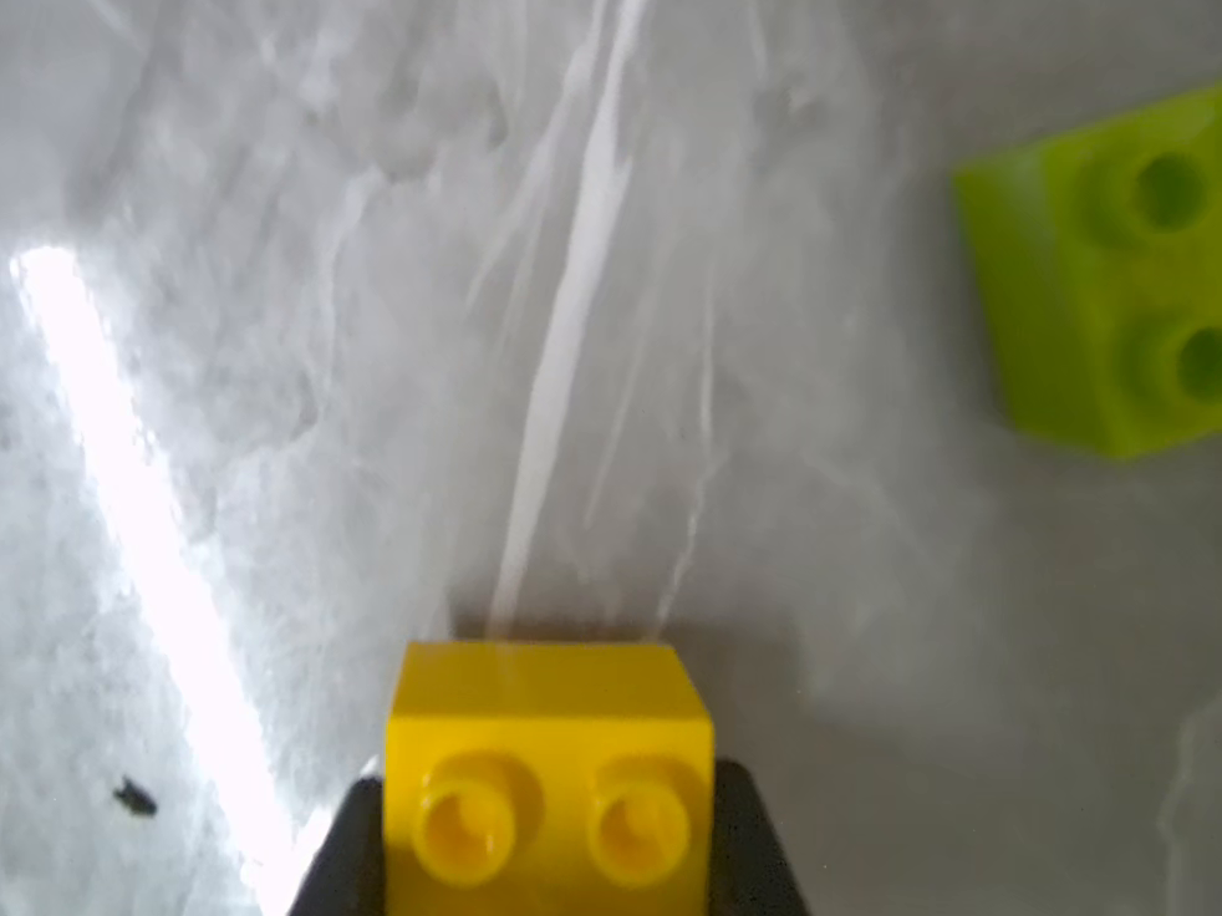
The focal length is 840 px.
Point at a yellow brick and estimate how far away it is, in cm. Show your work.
Location: (551, 747)
Edges: (387, 872), (705, 875)
Span in the image = √((705 - 387)² + (875 - 872)²) = 318 px
Actual span ≈ 3.0 cm
Distance = focal length · actual span / span in the image = 840 · 3.0 / 318 = 7.9 cm
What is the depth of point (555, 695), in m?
0.085
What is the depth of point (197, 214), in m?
0.105
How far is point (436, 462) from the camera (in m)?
0.106
